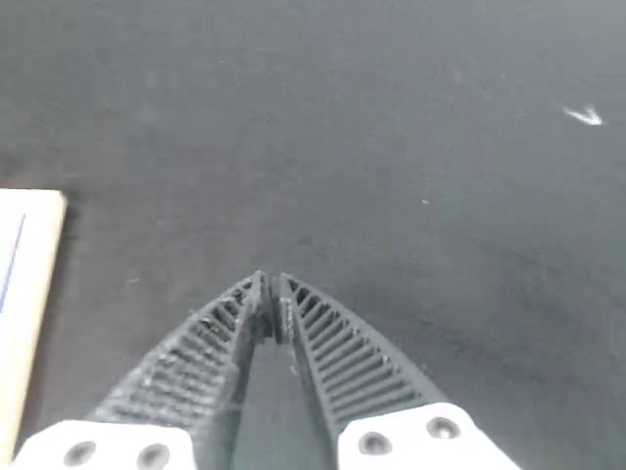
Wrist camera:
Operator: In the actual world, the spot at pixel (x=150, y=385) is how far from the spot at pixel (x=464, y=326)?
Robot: around 133 mm
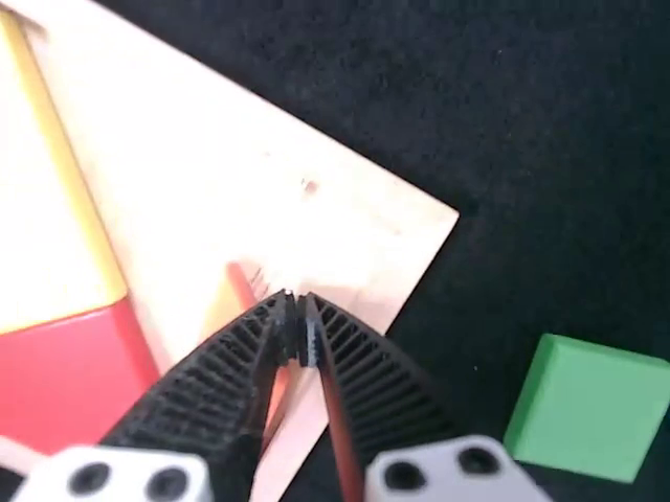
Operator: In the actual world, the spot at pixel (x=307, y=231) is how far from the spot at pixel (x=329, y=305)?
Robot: around 20 mm
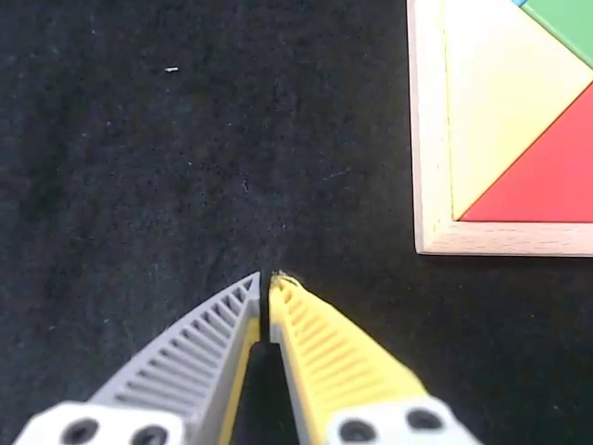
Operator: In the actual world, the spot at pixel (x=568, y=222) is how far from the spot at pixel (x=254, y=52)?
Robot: around 119 mm
